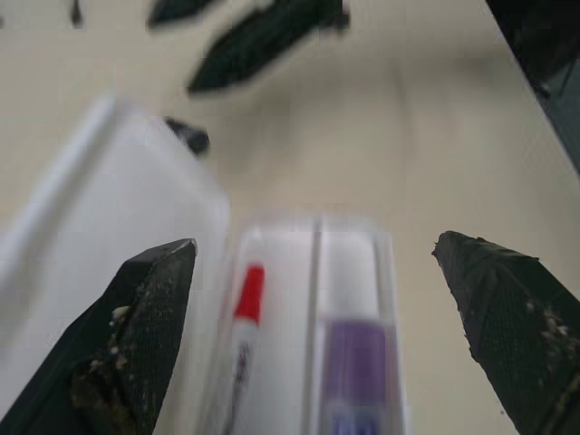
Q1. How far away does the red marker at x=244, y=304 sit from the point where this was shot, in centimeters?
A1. around 18.0 cm

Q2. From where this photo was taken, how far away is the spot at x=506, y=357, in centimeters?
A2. around 7.3 cm

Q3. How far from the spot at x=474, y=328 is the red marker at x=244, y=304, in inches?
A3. around 4.7 in

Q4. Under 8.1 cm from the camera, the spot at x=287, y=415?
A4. no

